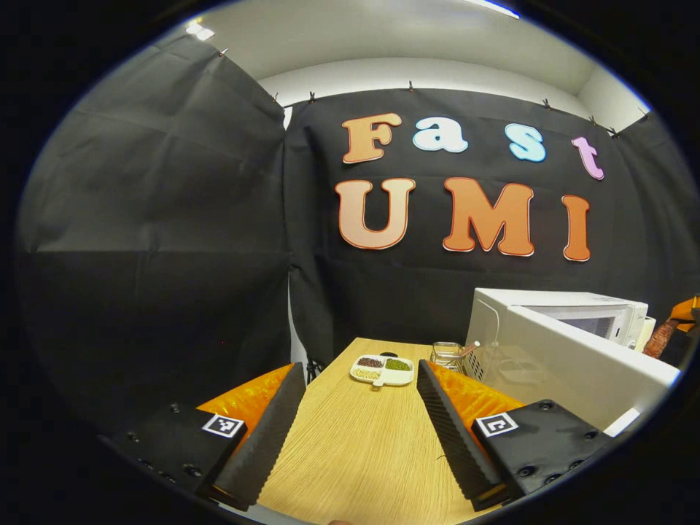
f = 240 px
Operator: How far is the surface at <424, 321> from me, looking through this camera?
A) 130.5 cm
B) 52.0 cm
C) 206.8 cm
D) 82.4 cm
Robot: D
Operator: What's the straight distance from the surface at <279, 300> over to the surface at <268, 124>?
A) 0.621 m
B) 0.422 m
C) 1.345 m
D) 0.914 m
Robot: D
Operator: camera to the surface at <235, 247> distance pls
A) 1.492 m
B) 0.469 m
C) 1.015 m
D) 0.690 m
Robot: D
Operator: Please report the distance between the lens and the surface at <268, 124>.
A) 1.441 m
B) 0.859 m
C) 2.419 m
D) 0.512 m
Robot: B
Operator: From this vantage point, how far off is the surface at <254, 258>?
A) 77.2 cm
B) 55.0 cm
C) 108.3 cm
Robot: A
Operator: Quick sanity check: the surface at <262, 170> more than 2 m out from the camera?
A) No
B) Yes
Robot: A
